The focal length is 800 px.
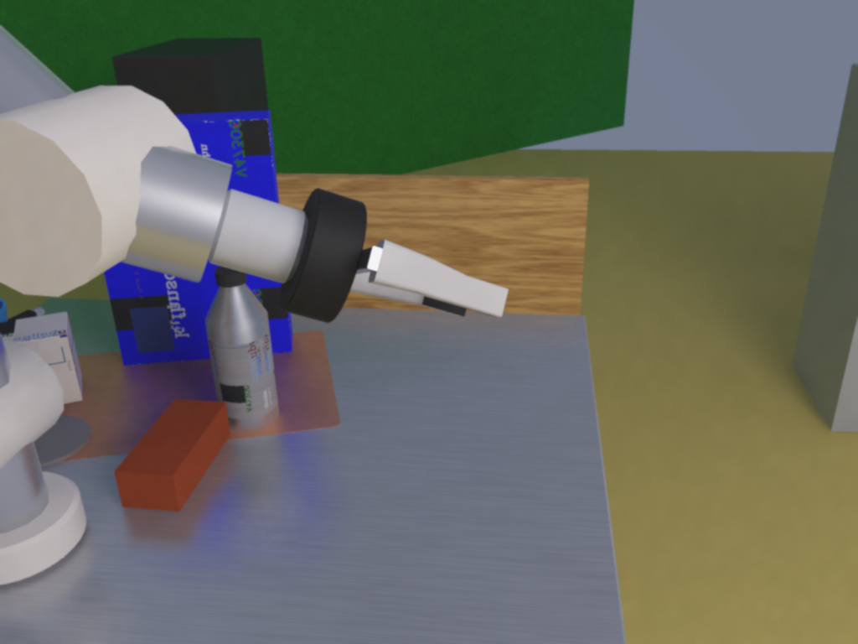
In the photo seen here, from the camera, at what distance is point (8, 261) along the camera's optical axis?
0.387 m

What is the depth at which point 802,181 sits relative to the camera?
438.5cm

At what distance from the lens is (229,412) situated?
826 millimetres

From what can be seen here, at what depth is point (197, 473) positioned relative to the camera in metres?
0.750

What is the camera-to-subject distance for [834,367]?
216.9 cm

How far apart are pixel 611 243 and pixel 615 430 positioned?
152.5 centimetres

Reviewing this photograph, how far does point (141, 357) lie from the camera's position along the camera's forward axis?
96.6cm

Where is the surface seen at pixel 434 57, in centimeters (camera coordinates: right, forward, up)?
(3.1, 455.1, 150.5)

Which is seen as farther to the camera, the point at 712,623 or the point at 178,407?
the point at 712,623

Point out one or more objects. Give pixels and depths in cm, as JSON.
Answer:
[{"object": "bottle", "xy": [241, 353], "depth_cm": 79.4}]

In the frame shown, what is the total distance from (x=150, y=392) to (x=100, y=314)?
25.6 centimetres

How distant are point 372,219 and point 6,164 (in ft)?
3.048

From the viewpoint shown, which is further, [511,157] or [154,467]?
[511,157]

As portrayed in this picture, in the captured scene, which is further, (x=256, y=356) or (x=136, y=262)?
(x=256, y=356)

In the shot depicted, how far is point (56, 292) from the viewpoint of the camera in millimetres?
389

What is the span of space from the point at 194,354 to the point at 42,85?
59.6 centimetres

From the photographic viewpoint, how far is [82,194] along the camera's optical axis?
0.361 metres

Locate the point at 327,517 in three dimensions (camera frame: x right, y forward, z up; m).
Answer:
(-0.090, 0.705, -0.173)
